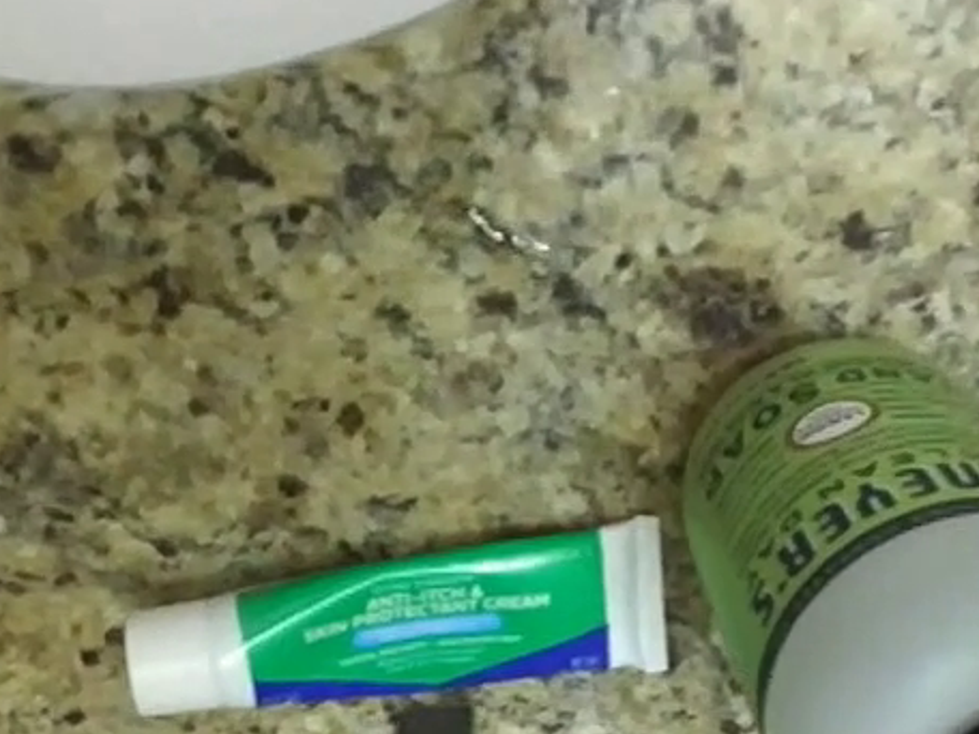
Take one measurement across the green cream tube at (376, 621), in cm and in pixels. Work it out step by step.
Physical size: about 11.5 cm
Endpoints: (125, 647), (661, 593)
Size in the image = sqrt((661 - 125)^2 + (647 - 593)^2) = 539 px
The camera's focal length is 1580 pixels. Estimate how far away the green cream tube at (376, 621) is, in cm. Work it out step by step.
Depth = focal length * physical size / size in the image = 1580 * 11.5 / 539 = 33.7 cm
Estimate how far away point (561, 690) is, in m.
0.369
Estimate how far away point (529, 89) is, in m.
0.309
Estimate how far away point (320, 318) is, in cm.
32.3
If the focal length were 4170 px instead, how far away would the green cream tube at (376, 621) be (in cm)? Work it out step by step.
Depth = focal length * physical size / size in the image = 4170 * 11.5 / 539 = 89.0 cm
